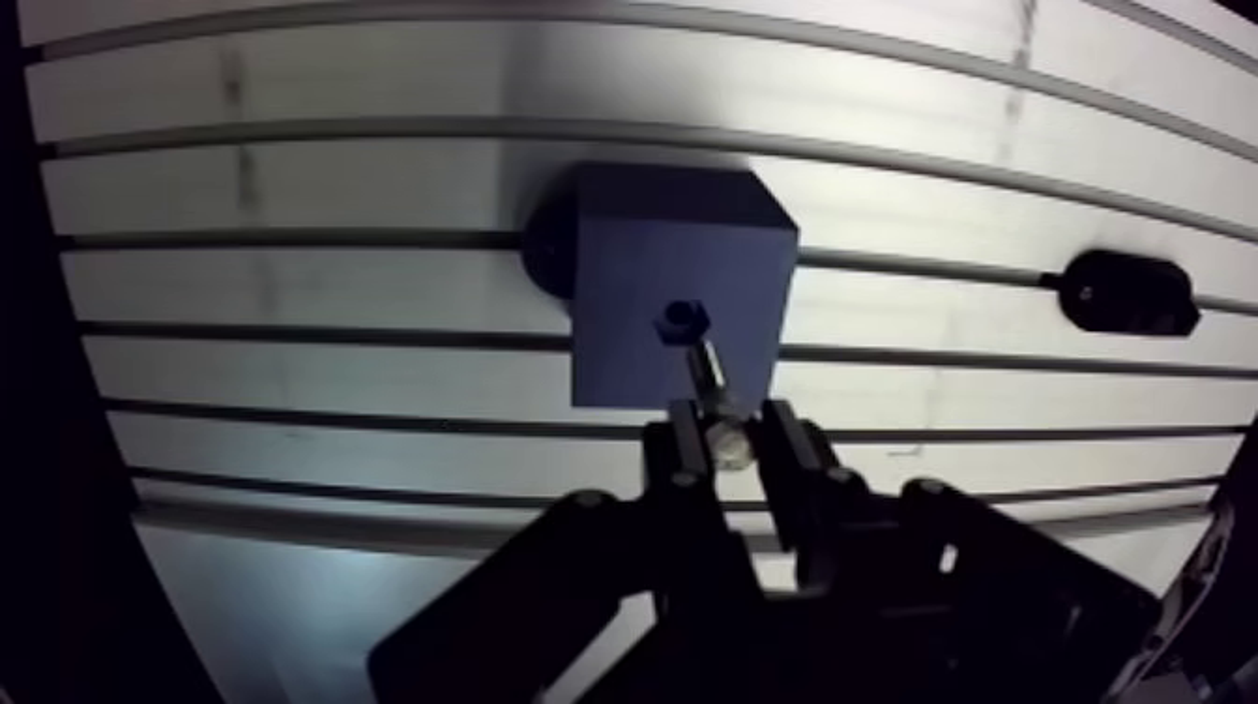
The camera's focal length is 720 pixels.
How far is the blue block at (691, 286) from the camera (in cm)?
25.0
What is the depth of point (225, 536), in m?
0.378
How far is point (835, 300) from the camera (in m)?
0.326
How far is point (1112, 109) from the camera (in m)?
0.278
